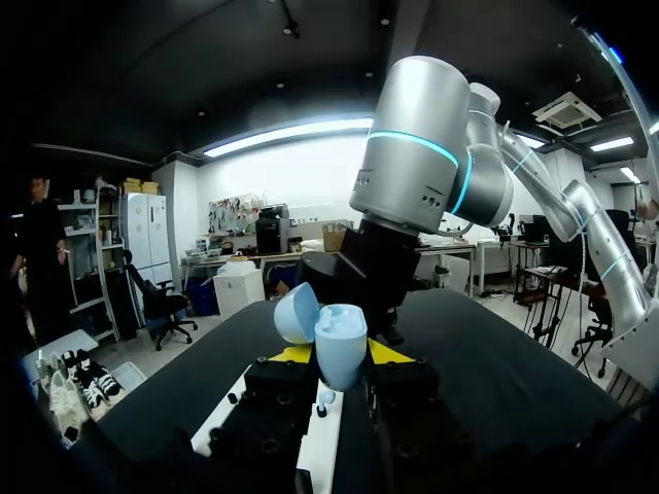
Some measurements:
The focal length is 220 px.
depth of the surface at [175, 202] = 2.66m
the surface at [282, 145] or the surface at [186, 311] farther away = The surface at [282, 145]
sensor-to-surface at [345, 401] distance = 0.23m
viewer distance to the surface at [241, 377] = 0.27m
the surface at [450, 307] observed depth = 0.51m
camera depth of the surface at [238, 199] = 3.15m
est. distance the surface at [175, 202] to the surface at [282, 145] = 2.01m
